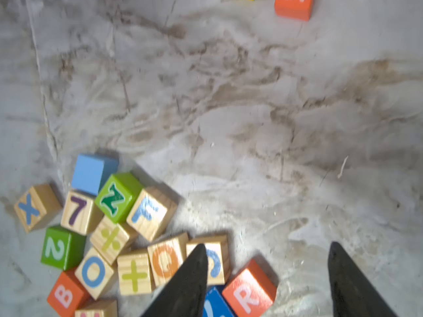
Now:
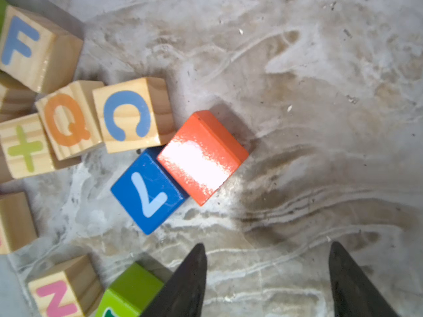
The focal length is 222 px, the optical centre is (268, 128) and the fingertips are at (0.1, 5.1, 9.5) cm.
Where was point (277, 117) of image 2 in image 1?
[294, 267]
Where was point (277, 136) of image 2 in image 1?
[294, 279]
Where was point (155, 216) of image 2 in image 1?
out of view
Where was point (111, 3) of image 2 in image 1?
[198, 186]
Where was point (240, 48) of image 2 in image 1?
[273, 223]
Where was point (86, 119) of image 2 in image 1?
[179, 262]
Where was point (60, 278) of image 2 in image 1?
out of view
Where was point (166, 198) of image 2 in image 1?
out of view
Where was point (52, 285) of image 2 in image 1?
out of view
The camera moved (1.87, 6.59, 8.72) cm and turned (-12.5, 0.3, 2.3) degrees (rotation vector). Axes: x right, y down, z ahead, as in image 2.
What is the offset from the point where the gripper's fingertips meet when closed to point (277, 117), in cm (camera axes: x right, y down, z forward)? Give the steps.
In image 1: (294, 267)
Lens distortion: small, but non-square pixels can throw off triangulation
Depth by eye ≈ 10.5 cm
Right of the camera = (x - centre x) × depth / focal length = (277 - 268) × 10.5 / 222 = 0.4 cm
Down from the camera = (y - centre y) × depth / focal length = (117 - 128) × 10.5 / 222 = -0.5 cm
From the fingertips = (right, down, depth) - fingertips = (0.4, -0.5, 10.5) - (0.1, 5.1, 9.5) = (0.3, -5.6, 1.0) cm
Is that point where the fingertips would close? no
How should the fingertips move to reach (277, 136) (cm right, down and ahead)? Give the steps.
In image 1: (294, 279)
Lens distortion: small, but non-square pixels can throw off triangulation
Depth by eye ≈ 10.6 cm
Right of the camera = (x - centre x) × depth / focal length = (277 - 268) × 10.6 / 222 = 0.4 cm
Down from the camera = (y - centre y) × depth / focal length = (136 - 128) × 10.6 / 222 = 0.4 cm
From the fingertips = (right, down, depth) - fingertips = (0.4, 0.4, 10.6) - (0.1, 5.1, 9.5) = (0.3, -4.7, 1.1) cm
Is that point where the fingertips would close? no
